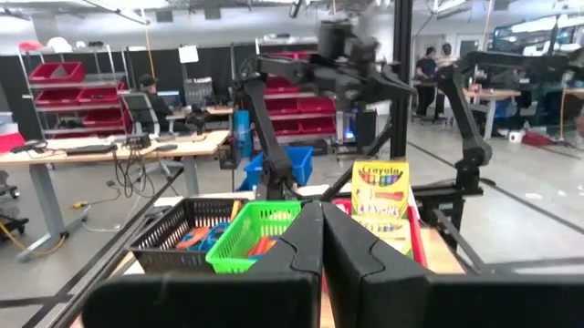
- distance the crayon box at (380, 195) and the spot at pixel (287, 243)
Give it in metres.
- Close to 0.346 m.
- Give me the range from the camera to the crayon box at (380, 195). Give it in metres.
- About 0.398 m from the camera.
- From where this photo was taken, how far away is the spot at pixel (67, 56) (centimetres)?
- 424.1 cm from the camera.
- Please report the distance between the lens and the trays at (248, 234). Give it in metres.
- It's 0.425 m away.
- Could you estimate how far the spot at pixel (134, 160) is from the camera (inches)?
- The camera is 78.3 in from the spot at pixel (134, 160).
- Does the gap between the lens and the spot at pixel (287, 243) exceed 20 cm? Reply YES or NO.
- NO
